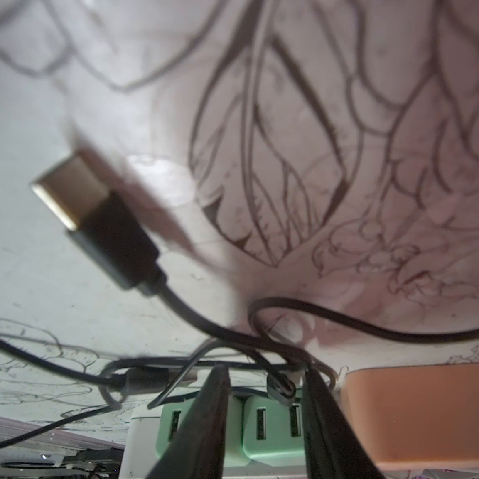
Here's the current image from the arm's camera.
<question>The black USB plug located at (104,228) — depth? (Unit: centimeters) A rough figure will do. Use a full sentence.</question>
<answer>The camera sees the black USB plug located at (104,228) at a depth of 5 centimeters.</answer>
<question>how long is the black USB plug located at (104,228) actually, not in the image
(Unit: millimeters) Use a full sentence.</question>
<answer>The overall length of the black USB plug located at (104,228) works out to 30 millimeters.</answer>
